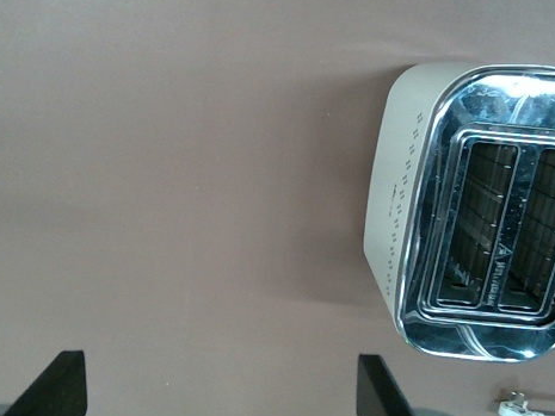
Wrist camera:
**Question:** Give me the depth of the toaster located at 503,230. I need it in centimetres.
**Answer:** 37.2 centimetres

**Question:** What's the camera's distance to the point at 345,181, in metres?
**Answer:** 0.545 metres

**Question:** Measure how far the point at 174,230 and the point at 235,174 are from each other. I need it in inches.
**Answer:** 4.1 inches

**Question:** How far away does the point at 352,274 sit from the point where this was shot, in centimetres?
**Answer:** 58.3 centimetres

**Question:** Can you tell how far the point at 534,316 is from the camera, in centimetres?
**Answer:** 40.0 centimetres

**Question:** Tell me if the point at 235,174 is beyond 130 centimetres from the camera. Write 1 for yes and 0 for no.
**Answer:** 0

